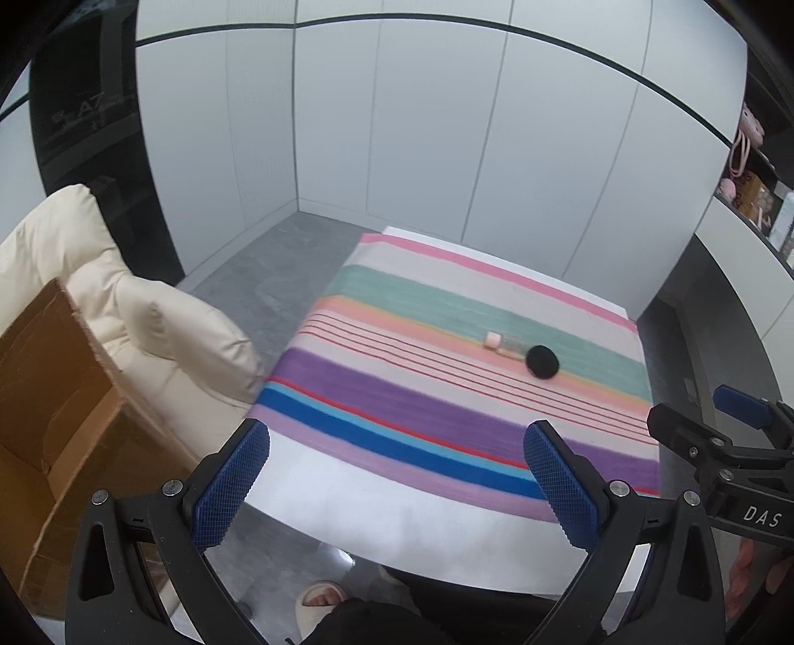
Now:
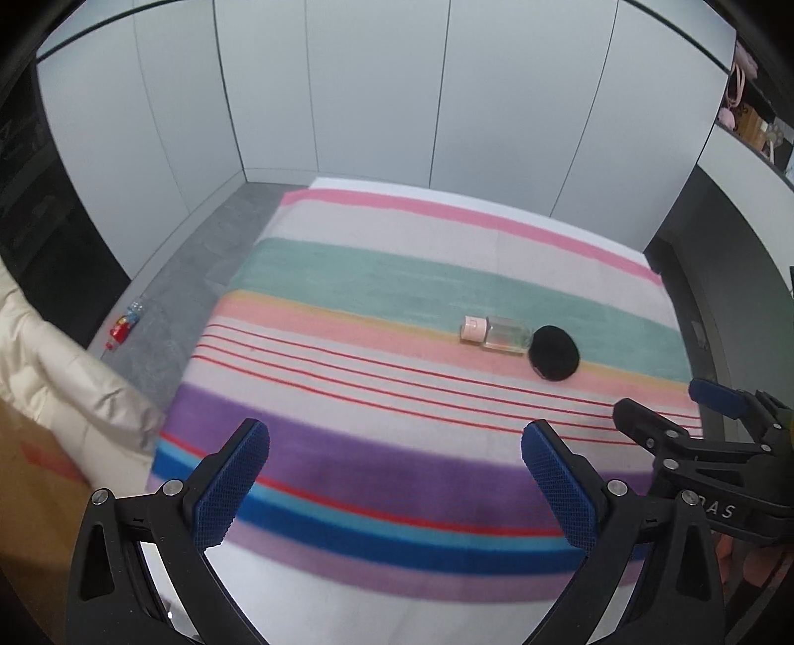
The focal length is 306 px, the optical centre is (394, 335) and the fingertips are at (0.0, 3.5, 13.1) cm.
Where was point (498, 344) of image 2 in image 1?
[506, 351]
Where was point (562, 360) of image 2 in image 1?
[547, 367]
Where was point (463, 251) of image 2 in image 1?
[490, 294]
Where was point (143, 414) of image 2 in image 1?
[258, 363]
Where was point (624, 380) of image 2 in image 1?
[594, 388]
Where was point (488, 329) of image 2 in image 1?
[501, 341]
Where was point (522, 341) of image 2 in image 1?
[522, 351]
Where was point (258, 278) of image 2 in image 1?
[352, 289]
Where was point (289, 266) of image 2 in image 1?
[374, 286]
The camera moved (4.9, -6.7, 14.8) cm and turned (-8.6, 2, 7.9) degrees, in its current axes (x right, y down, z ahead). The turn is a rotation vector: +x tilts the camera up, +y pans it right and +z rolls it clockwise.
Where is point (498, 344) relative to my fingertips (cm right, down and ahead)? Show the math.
Match in image 1: (506, 351)
Lens distortion: small
With the camera's turn undone = (506, 351) rotated by (8.6, -2, -7.9) degrees = (493, 290)
Parallax in y = 290 - 344 = -54 px
Pixels from centre = 290 - 335 = -45 px
Depth = (focal length * move down - pixels from centre * move ahead) / parallax = (306 * (-6.7) - (-45) * 14.8) / (-54) = (-2050.2 - (-666)) / (-54) = -1384.2 / (-54) = 25.6 cm
Right of the camera: about 9.0 cm
Down from the camera: about 0.8 cm
Offset = (right, down, depth) - fingertips = (9.0, 0.8, 25.6) - (0.0, 3.5, 13.1) = (9.0, -2.7, 12.5) cm
Between the fingers? no
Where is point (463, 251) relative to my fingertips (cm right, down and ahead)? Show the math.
Match in image 1: (490, 294)
Lens distortion: small
With the camera's turn undone = (490, 294) rotated by (8.6, -2, -7.9) degrees = (472, 234)
Parallax in y = 234 - 251 = -17 px
Pixels from centre = 234 - 335 = -101 px
Depth = (focal length * move down - pixels from centre * move ahead) / parallax = (306 * (-6.7) - (-101) * 14.8) / (-17) = (-2050.2 - (-1494.8)) / (-17) = -555.4 / (-17) = 32.7 cm
Right of the camera: about 7.7 cm
Down from the camera: about -9.3 cm
Offset = (right, down, depth) - fingertips = (7.7, -9.3, 32.7) - (0.0, 3.5, 13.1) = (7.7, -12.8, 19.6) cm
Between the fingers? no
